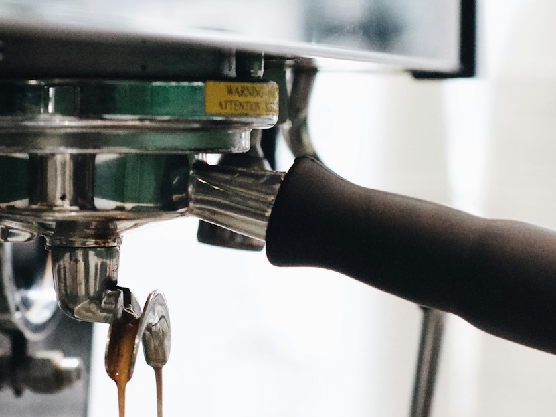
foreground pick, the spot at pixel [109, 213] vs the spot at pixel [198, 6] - The spot at pixel [198, 6].
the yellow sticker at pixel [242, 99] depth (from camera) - 55 cm.
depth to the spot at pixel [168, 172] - 55 cm.
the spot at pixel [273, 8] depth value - 50 cm.
